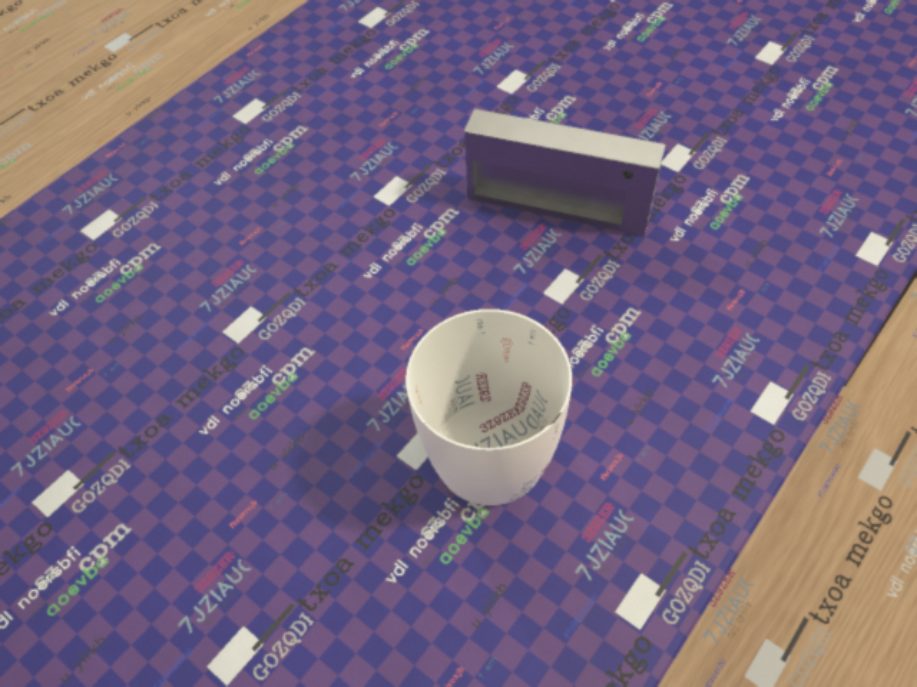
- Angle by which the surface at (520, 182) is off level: 90°
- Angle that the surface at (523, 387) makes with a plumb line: 9°
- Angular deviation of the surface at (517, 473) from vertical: 5°
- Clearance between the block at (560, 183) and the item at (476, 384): 156 millimeters
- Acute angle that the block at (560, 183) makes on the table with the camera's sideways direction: 18°
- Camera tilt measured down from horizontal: 56°
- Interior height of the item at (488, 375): 84 millimeters
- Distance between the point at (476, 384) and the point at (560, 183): 174 millimeters
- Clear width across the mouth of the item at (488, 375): 84 millimeters
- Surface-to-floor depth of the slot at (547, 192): 8 millimeters
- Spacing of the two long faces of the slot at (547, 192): 33 millimeters
